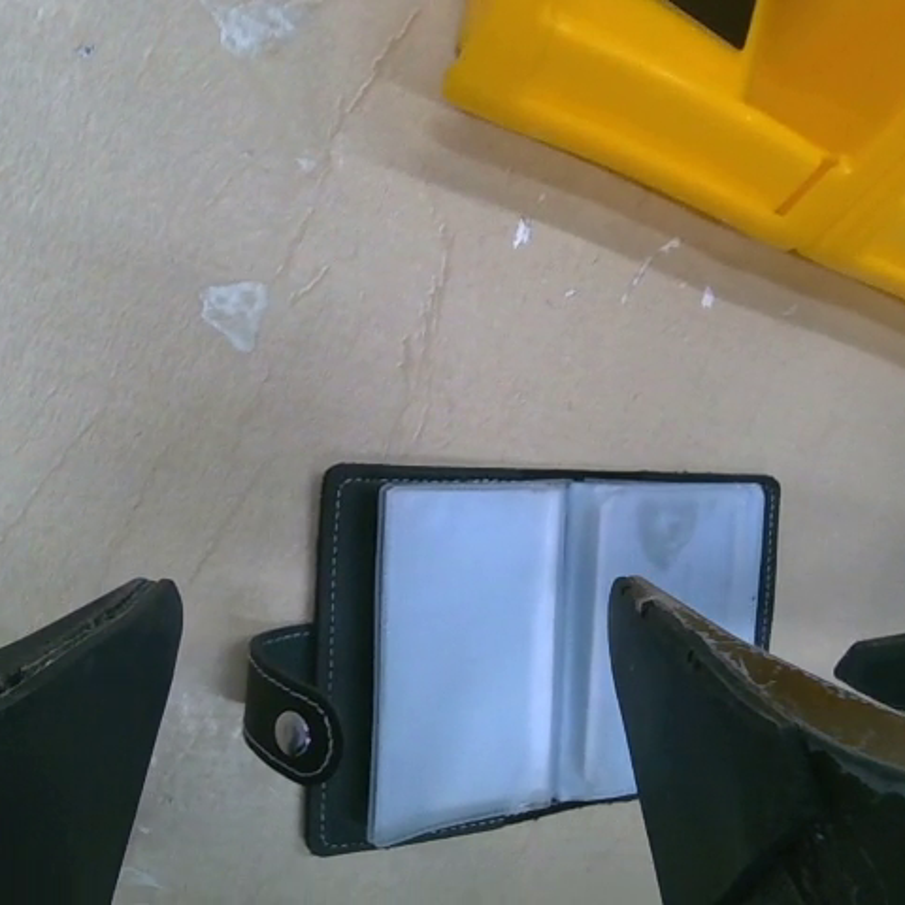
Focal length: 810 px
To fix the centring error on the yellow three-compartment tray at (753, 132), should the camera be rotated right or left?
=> right
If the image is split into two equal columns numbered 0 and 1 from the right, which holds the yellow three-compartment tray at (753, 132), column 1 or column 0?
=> column 0
